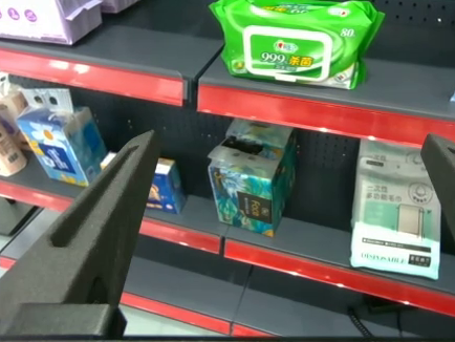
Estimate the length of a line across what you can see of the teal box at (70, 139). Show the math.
Actual size ≈ 15.7 cm
Opposite edges: (38, 158), (95, 125)
Apparent size = √((95 − 38)² + (158 − 125)²) = 66 px
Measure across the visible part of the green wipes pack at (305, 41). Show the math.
Actual size ≈ 18.6 cm
Opposite edges: (225, 36), (368, 45)
Apparent size = √((368 − 225)² + (45 − 36)²) = 143 px
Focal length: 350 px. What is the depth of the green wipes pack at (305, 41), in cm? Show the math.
Distance = focal length × actual size / apparent size = 350 × 18.6 / 143 = 45.5 cm
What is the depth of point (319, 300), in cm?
100.2
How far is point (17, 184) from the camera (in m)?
0.834
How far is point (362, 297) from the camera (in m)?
0.999
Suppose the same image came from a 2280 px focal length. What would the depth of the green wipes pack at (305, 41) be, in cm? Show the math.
Distance = focal length × actual size / apparent size = 2280 × 18.6 / 143 = 296.6 cm
